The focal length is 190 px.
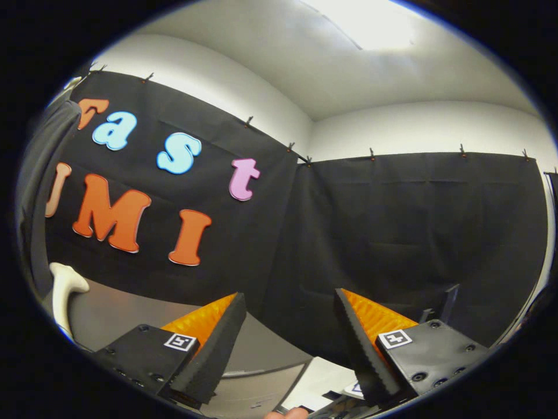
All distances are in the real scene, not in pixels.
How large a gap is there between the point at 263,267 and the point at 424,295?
1053mm

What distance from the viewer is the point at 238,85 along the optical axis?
1.72m

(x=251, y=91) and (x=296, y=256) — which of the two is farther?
(x=251, y=91)

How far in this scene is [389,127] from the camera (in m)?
1.61

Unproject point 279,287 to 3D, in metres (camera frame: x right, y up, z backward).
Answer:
(-0.001, -0.617, -1.213)

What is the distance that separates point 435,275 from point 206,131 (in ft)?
5.23

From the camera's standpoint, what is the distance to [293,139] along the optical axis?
7.455ft

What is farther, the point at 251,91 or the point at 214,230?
the point at 251,91

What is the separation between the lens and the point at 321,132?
7.670 feet

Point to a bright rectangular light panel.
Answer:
[364, 23]

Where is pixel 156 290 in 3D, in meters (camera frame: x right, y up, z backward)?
(-0.705, -0.504, -0.817)

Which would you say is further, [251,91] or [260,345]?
[251,91]

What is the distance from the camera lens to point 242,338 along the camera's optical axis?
0.35 m

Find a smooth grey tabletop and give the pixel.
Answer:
(117, 315)

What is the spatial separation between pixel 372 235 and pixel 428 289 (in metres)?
0.48

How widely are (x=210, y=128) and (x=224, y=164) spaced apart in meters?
0.29

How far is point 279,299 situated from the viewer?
3.849 feet

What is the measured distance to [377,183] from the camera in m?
1.07

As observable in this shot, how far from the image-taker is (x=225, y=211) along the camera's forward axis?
1.13 metres
